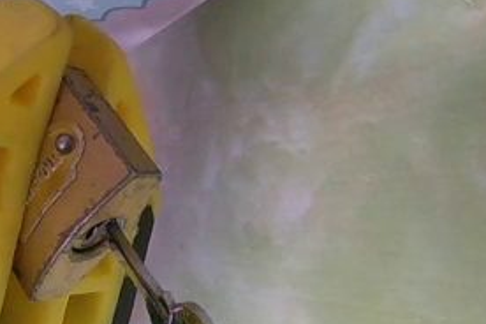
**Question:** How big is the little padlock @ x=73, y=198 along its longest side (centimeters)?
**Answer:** 3.2 cm

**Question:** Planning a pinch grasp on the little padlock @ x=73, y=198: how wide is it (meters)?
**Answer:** 0.019 m

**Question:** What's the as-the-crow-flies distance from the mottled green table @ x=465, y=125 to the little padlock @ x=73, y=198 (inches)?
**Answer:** 2.9 in

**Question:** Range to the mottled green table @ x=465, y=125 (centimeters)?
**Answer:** 12.6 cm

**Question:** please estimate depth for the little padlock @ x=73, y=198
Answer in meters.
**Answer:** 0.104 m

